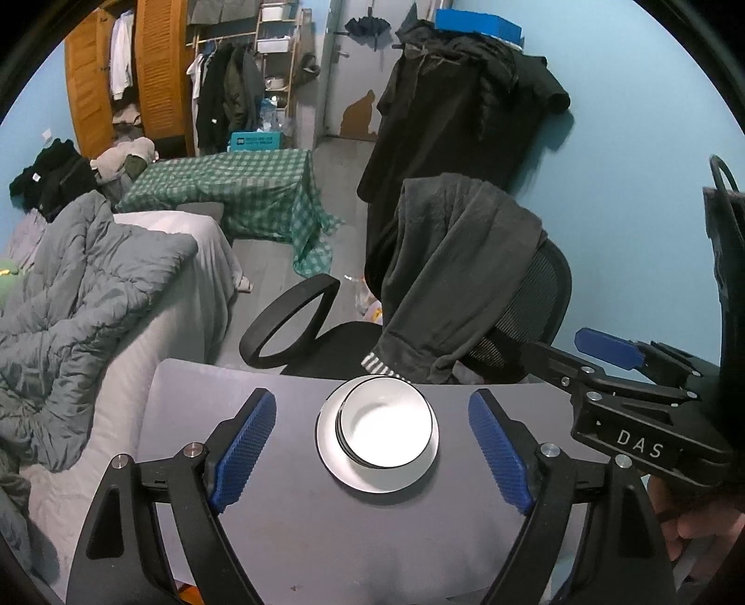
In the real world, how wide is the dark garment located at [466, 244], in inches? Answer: roughly 10.1 in
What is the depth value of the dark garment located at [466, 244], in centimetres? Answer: roughly 50.9 cm
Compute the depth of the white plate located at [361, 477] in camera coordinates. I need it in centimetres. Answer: roughly 32.5 cm
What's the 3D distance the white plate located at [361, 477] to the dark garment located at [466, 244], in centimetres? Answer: roughly 43.3 cm
